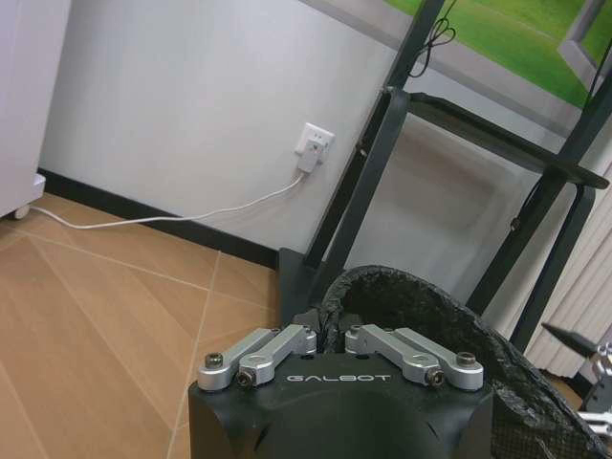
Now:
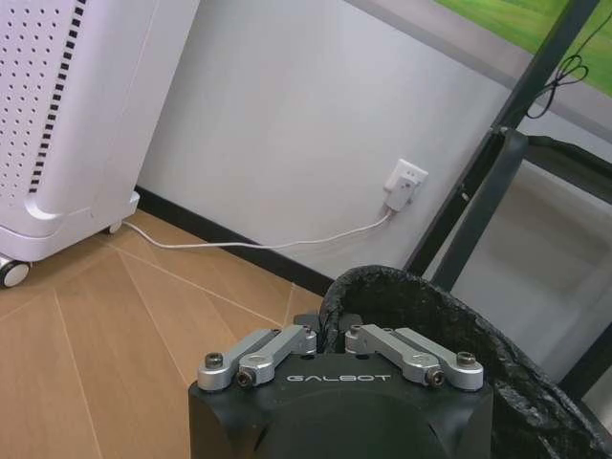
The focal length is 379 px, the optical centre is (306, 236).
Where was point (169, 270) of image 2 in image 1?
[87, 250]
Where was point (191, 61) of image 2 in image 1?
[82, 33]
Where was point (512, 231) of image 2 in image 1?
[412, 182]
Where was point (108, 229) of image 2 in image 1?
[13, 214]
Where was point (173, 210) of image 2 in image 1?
[86, 191]
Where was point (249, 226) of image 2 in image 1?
[167, 200]
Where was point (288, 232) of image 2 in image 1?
[207, 202]
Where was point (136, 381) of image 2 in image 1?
[61, 353]
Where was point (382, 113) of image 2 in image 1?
[284, 79]
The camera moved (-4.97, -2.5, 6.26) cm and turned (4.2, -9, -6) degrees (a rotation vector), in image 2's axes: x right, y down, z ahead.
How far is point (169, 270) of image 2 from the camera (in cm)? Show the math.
In image 1: (87, 250)
Lens distortion: small
Corrected for the turn = (87, 250) rotated by (-4.2, 9, 6) degrees = (158, 257)
Shift in y = 257 - 270 = -13 px
Pixels from centre = 257 - 236 = 21 px
Depth = (focal length * move down - pixels from centre * move ahead) / shift = (379 * (-2.5) - 21 * 6.26) / (-13) = (-947.5 - 131.46) / (-13) = -1078.96 / (-13) = 83.0 cm
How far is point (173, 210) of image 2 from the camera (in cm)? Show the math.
In image 1: (86, 191)
Lens distortion: small
Corrected for the turn = (86, 191) rotated by (-4.2, 9, 6) degrees = (165, 203)
Shift in x = 165 - 173 = -8 px, too small to triangulate
Depth ~ 103.1 cm
